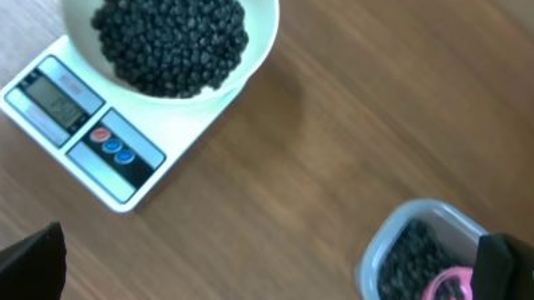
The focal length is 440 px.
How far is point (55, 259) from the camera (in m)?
0.090
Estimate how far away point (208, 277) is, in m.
0.376
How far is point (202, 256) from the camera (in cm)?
38.0
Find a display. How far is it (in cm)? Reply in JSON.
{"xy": [47, 95], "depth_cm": 37.5}
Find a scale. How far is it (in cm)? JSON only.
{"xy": [115, 137], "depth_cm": 37.5}
